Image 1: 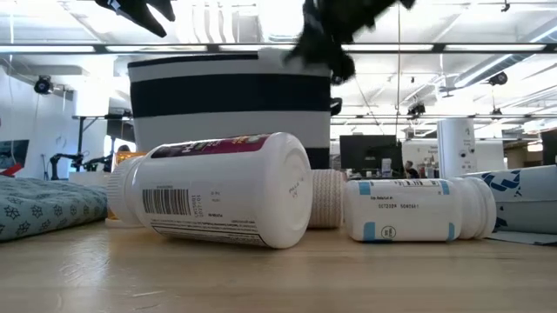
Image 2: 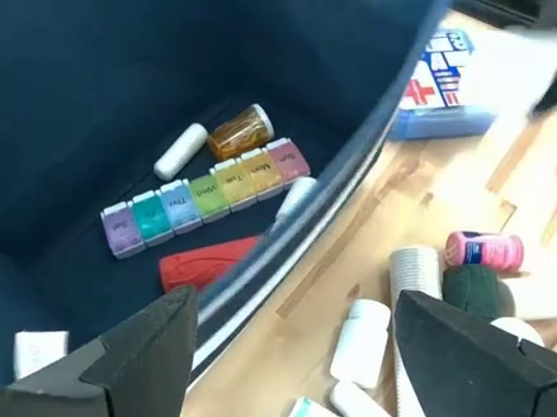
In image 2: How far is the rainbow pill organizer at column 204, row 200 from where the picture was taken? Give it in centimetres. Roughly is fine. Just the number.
43
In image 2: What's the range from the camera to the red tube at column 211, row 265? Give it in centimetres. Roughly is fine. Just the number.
39
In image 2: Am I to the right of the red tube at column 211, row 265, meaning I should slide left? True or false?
True
